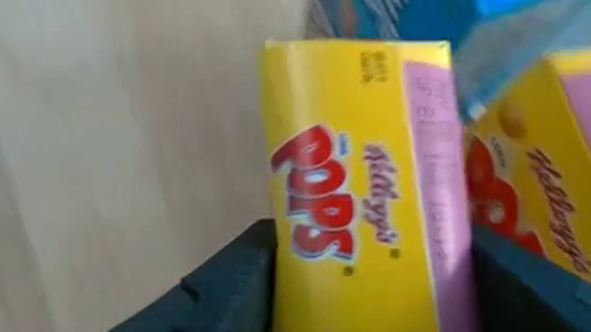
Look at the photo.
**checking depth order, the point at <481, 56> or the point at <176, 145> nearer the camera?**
point at <481, 56>

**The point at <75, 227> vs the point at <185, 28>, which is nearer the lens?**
point at <75, 227>

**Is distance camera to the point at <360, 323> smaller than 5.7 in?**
yes

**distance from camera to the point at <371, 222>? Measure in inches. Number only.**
3.6

